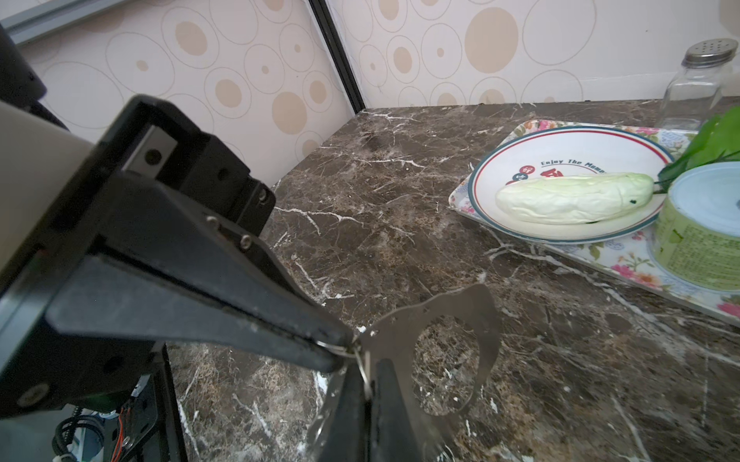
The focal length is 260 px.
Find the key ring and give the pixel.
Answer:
(489, 320)

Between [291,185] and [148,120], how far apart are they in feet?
1.846

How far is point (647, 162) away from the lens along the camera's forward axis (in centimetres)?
28.3

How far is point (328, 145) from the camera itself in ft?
2.391

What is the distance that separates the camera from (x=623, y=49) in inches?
15.35

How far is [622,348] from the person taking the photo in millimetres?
207

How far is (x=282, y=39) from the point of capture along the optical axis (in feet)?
2.209

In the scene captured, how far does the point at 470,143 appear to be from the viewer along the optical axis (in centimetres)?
47.1

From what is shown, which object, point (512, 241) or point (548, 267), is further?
point (512, 241)

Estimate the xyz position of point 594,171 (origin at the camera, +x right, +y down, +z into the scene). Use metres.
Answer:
(0.271, -0.067, 0.315)

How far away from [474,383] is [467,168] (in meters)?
0.305

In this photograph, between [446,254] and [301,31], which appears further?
[301,31]

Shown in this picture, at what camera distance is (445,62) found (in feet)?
1.923

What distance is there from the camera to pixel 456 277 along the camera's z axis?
0.306m

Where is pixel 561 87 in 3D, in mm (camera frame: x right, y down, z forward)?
(346, -243, 469)

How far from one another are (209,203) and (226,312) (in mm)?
63

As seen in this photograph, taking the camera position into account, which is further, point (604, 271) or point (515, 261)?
point (515, 261)

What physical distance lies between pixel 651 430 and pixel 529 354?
0.077 meters
